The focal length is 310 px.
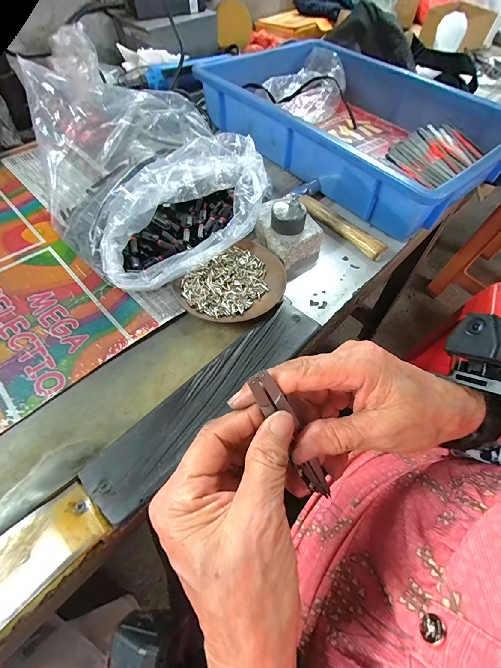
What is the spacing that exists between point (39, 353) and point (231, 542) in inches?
9.74

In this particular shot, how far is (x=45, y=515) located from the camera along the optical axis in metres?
0.215

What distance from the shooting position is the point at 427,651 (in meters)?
0.147

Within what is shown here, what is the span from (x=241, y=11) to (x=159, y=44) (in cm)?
20.7

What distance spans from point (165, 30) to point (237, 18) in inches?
7.62

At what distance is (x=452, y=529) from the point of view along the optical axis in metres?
0.184

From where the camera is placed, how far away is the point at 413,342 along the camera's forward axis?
3.480ft

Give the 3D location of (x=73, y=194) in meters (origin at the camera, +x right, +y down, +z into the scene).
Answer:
(-0.236, -0.186, 0.424)

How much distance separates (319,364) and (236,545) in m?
0.095

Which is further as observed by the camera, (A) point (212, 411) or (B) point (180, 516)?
(A) point (212, 411)

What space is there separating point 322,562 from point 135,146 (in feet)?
1.799

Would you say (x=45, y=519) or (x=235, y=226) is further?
(x=235, y=226)

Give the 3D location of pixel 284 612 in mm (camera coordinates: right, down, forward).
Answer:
(15, 118, 131)

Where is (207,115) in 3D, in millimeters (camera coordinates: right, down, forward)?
(-71, -370, 530)

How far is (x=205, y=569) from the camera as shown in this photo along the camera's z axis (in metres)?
0.135

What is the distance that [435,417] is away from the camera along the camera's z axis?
173 millimetres

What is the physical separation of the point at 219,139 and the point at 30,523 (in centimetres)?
40.2

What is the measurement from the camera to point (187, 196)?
365 millimetres

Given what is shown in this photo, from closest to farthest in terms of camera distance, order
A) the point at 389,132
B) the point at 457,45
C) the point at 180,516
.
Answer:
the point at 180,516 → the point at 389,132 → the point at 457,45

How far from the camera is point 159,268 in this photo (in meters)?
0.318

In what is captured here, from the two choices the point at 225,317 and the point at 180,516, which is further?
the point at 225,317

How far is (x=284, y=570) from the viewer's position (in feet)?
0.450

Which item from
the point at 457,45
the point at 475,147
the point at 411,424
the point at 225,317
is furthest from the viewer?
the point at 457,45
